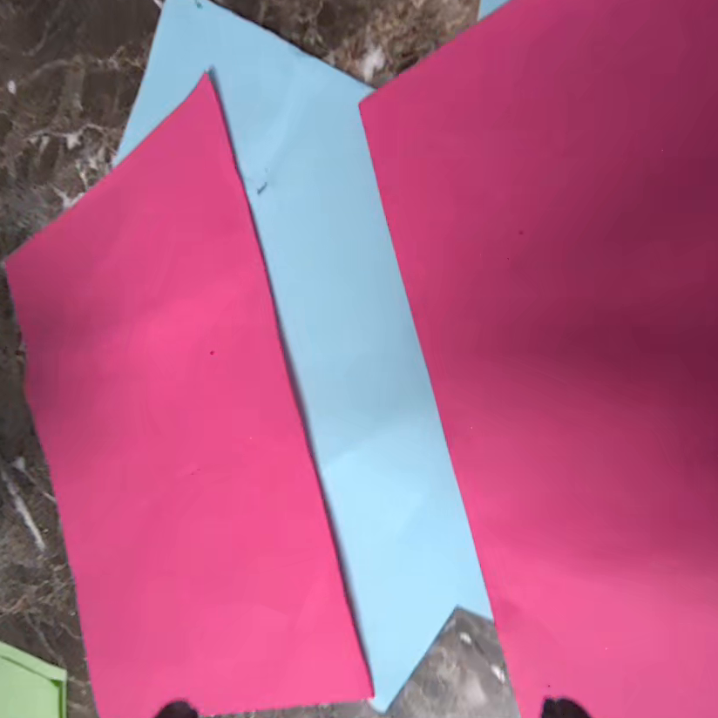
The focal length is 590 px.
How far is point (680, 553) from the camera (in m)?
0.138
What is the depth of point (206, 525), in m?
0.220
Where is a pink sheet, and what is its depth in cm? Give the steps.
Location: (217, 622)
Opposite edges: (102, 180), (238, 711)
Apparent span = √((238 - 102)² + (711 - 180)²) = 548 px
True span ≈ 20.6 cm
Depth = focal length × true span / apparent span = 590 × 20.6 / 548 = 22.2 cm
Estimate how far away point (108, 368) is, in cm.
24.9
